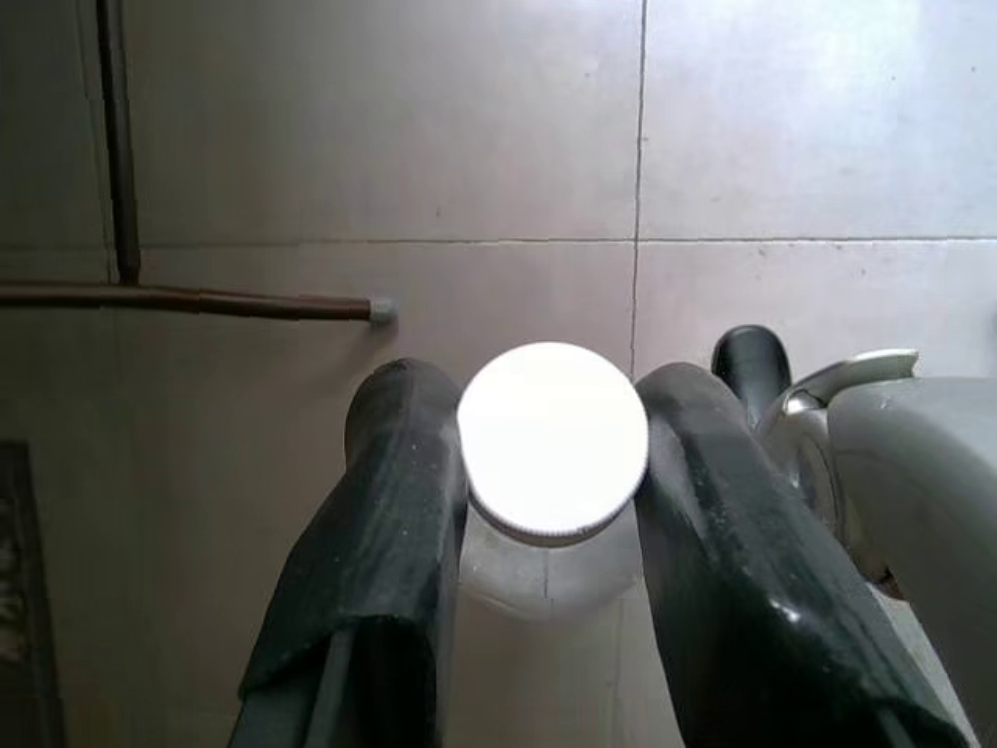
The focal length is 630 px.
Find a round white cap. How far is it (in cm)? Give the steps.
Position in the image: (552, 421)
Opposite edges: (553, 343), (553, 538)
Span in pixels = 538 - 343 = 195 px
Physical span: about 2.8 cm
Depth = focal length * physical span / span in pixels = 630 * 2.8 / 195 = 9.0 cm
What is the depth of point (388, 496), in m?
0.064
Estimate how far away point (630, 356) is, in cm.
67.0
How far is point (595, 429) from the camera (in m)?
0.086
